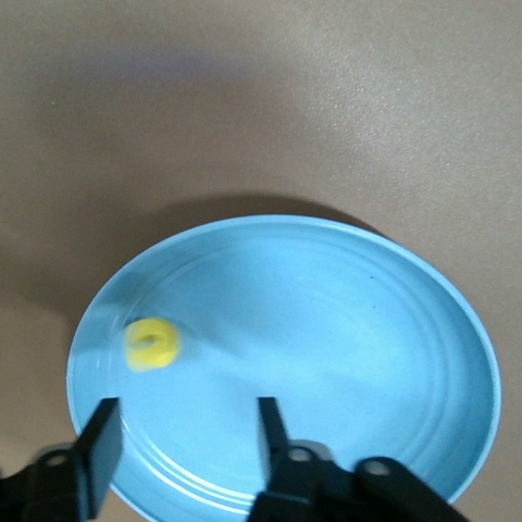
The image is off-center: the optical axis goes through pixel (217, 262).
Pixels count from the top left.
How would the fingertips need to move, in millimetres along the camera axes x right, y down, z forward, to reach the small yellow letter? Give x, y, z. (-20, -20, 40)
